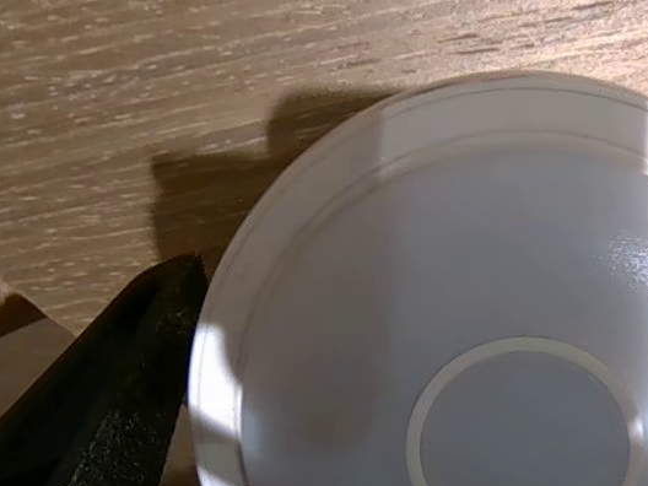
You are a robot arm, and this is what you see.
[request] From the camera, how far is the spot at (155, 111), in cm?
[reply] around 16 cm
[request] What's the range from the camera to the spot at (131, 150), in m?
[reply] around 0.16 m
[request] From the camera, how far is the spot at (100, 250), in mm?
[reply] around 164 mm
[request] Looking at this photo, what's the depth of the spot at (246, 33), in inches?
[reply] around 6 in
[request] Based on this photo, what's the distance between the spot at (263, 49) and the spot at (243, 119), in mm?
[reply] around 14 mm
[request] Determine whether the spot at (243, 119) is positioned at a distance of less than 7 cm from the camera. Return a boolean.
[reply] false
